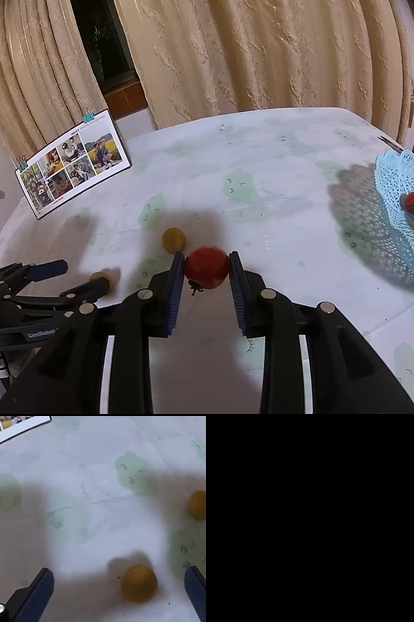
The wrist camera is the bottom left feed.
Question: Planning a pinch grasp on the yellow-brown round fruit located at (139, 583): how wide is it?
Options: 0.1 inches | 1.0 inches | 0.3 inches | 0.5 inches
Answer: 1.0 inches

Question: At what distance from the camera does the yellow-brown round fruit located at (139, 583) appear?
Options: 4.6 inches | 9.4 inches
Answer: 4.6 inches

